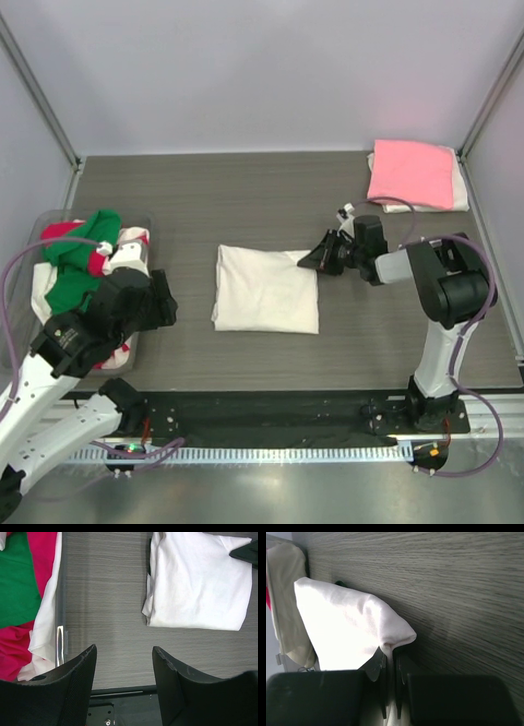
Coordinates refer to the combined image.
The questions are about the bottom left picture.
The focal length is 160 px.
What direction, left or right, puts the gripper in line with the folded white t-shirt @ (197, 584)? Right
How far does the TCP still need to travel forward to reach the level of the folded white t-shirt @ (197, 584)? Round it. 8 in
